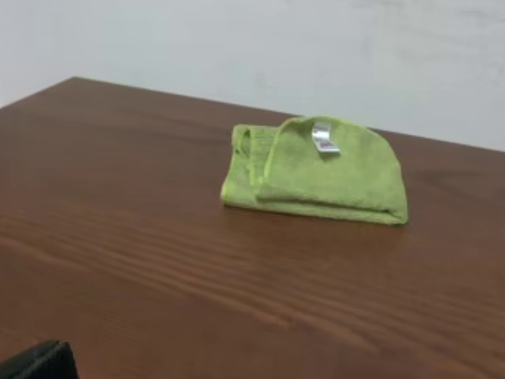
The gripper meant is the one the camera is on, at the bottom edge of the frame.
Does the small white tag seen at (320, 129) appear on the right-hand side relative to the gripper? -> Yes
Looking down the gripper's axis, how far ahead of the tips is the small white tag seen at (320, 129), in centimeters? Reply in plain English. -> The axial distance from the jaws to the small white tag seen at (320, 129) is 40.5 centimeters.
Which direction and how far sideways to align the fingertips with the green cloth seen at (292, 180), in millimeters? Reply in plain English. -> To be in line with the green cloth seen at (292, 180), the fingertips should slide 12 millimeters to the left.
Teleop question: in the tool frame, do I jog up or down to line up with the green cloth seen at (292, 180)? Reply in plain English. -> To aim directly at the green cloth seen at (292, 180), the end effector must shift, in its own frame, down.
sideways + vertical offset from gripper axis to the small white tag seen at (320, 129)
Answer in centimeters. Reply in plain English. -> The sideways and vertical offset from the gripper's axis to the small white tag seen at (320, 129) is 1.4 centimeters to the right and 9.3 centimeters down.
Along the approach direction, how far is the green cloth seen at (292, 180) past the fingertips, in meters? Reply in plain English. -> Depth-wise, along the approach, the green cloth seen at (292, 180) lies in front of the fingers by 0.343 meters.
